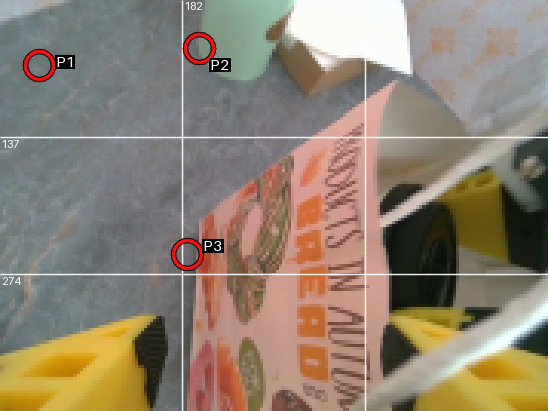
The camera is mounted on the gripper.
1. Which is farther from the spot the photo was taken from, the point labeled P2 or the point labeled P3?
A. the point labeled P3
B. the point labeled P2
B.
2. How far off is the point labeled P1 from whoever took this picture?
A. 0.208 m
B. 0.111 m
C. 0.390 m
C.
